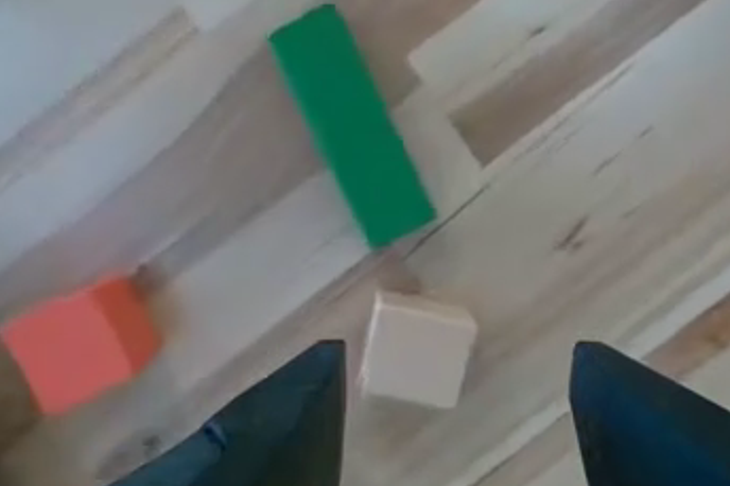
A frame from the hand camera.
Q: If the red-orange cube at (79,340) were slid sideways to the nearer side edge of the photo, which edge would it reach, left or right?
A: Left.
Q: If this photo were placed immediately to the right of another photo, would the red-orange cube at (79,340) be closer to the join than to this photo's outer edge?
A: Yes.
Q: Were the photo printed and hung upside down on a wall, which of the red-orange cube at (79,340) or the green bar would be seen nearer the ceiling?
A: The red-orange cube.
